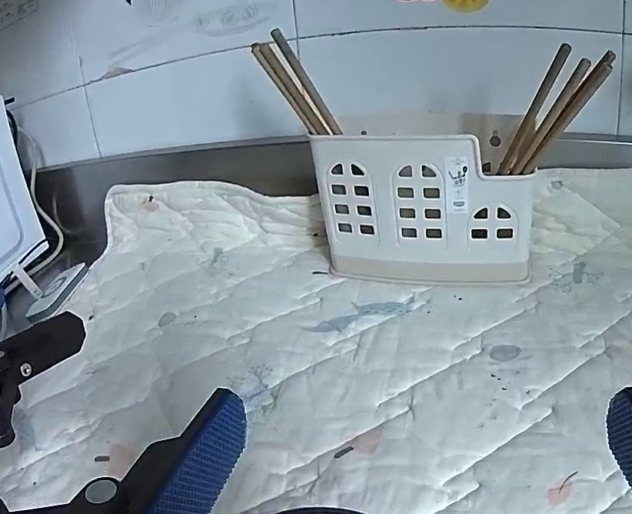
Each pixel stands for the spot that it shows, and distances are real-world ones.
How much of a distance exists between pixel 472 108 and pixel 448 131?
0.061m

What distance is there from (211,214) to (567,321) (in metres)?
0.410

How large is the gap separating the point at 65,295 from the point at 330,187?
1.127 feet

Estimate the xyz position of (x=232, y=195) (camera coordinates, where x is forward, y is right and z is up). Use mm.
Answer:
(539, -98, 70)

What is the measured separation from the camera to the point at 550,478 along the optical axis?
0.748 feet

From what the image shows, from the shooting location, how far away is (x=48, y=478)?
0.291 m

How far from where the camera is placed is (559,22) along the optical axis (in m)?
0.368

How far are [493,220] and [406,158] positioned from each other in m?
0.091

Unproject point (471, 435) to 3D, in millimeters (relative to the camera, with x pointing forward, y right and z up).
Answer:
(271, 94, -113)

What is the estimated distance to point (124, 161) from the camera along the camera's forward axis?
1.958 feet

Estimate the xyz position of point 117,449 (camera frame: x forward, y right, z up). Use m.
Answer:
(0.312, -0.155, -0.139)

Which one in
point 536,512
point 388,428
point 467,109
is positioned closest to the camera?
point 536,512

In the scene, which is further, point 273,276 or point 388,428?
point 273,276

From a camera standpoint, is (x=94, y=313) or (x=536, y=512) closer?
(x=536, y=512)

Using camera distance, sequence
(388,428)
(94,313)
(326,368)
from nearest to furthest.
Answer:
(388,428), (326,368), (94,313)

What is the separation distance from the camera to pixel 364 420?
0.303 metres

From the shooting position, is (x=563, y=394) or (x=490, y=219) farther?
(x=490, y=219)

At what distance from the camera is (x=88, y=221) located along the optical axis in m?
0.686

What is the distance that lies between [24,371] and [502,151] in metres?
0.399

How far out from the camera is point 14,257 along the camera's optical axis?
58.2 cm

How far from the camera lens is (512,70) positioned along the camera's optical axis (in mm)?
409

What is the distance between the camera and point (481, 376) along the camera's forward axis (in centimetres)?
31.4

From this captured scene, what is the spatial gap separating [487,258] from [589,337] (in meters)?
0.116
